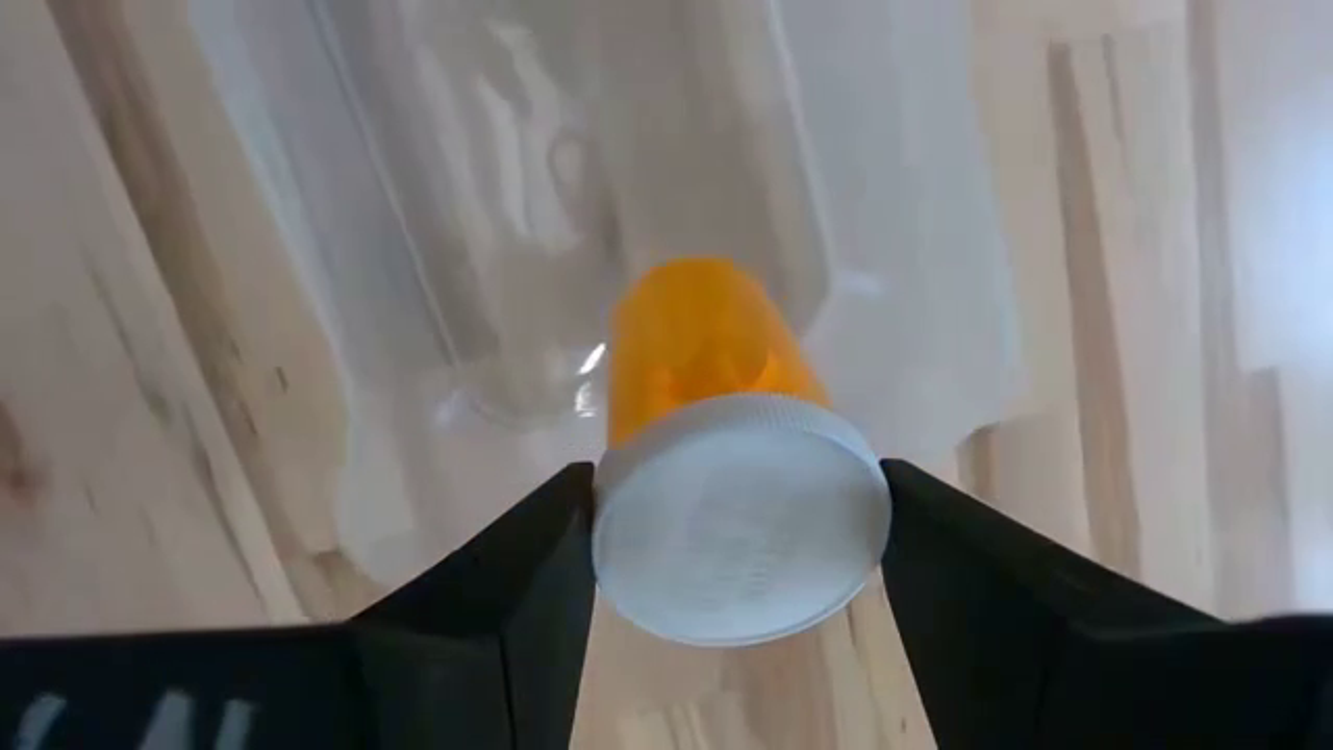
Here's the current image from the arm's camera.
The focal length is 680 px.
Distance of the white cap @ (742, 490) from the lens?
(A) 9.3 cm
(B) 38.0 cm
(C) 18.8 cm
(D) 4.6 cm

A

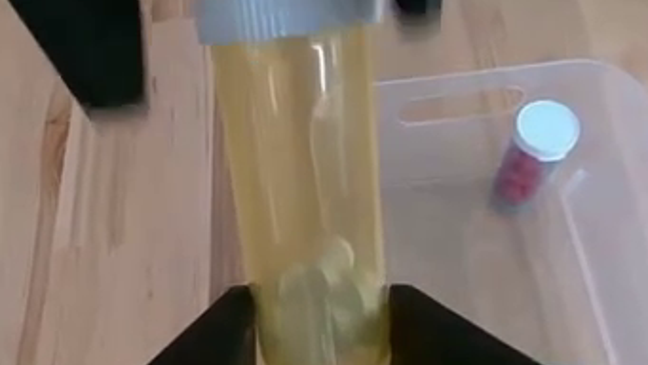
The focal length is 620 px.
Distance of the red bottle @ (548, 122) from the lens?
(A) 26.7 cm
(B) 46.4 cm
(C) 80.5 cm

A

